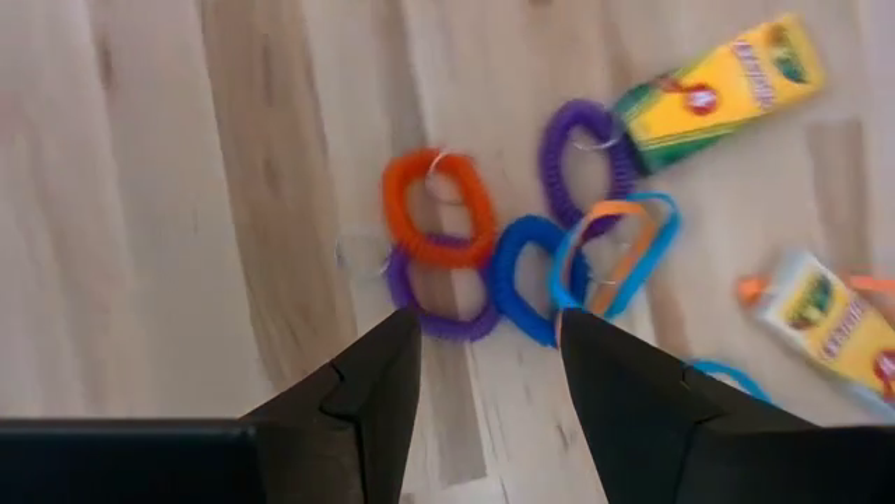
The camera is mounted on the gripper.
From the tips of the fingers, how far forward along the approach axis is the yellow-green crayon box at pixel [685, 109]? About 11.4 cm along the axis.
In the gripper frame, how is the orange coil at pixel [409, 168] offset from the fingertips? The TCP reaches the orange coil at pixel [409, 168] after a tool-frame translation of 2.8 cm to the left, 2.4 cm up and 9.9 cm forward.
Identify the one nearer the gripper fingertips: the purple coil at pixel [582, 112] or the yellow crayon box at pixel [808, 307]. The answer is the purple coil.
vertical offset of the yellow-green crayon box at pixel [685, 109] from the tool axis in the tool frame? Shift 4.8 cm up.
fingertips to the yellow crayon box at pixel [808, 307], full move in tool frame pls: You'd move 15.0 cm to the right, 3.5 cm down and 8.4 cm forward.
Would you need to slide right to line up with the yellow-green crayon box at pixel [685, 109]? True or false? True
